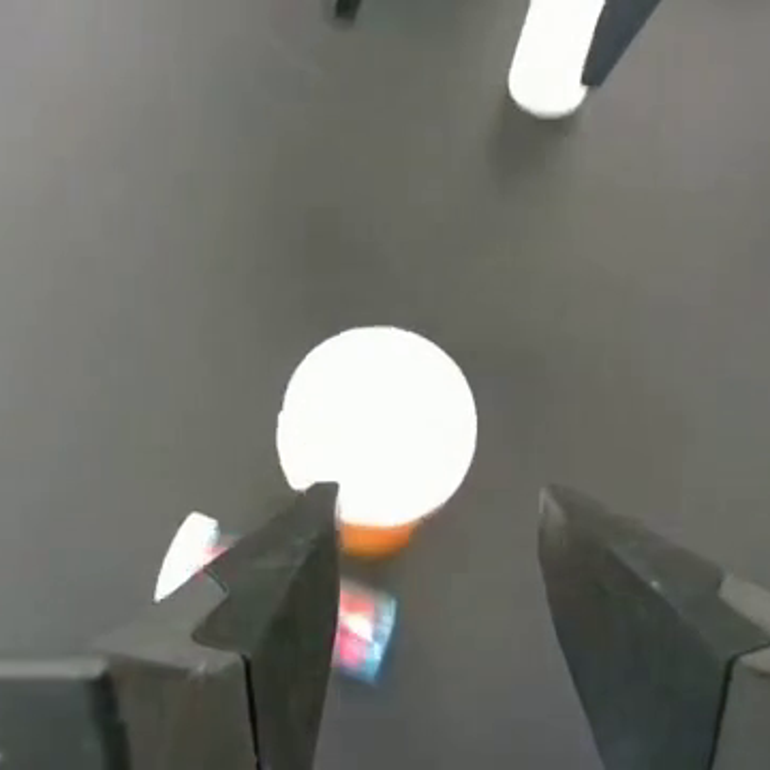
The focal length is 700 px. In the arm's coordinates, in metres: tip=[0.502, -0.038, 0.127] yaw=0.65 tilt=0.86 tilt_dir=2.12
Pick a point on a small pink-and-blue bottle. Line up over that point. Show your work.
Small pink-and-blue bottle: at (364, 634)
Where the gripper would land: (382, 621)
Gap right in the image ≈ -0.005 m
Gap up in the image ≈ -0.004 m
Image right, in the arm's axes = (cos(yaw), sin(yaw)) = (cos(0.65), sin(0.65)) = (0.796, 0.605)
Image up, in the arm's axes = (-sin(yaw), cos(yaw)) = (-0.605, 0.796)
Move = gap right × image right + gap up × image up = -0.005 × (0.796, 0.605) + (-0.004) × (-0.605, 0.796) = (-0.002, -0.006) m
New position = tip + move = (0.502, -0.038) + (-0.002, -0.006) = (0.500, -0.044) m
Length of the move = √((-0.002)² + (-0.006)²) = 0.006 m
Already lined up (within 0.02 m)? 0.006 < 0.02, so yes
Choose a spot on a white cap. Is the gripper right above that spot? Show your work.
White cap: at (375, 420)
Where the gripper would land: (382, 621)
Gap right in the image ≈ -0.008 m
Gap up in the image ≈ 0.036 m
Image right, in the arm's axes = (cos(yaw), sin(yaw)) = (cos(0.65), sin(0.65)) = (0.796, 0.605)
Image up, in the arm's axes = (-sin(yaw), cos(yaw)) = (-0.605, 0.796)
Move = gap right × image right + gap up × image up = -0.008 × (0.796, 0.605) + 0.036 × (-0.605, 0.796) = (-0.028, 0.024) m
New position = tip + move = (0.502, -0.038) + (-0.028, 0.024) = (0.474, -0.014) m
Length of the move = √((-0.028)² + 0.024²) = 0.037 m
Lined up (within 0.02 m)? 0.037 ≥ 0.02, so no
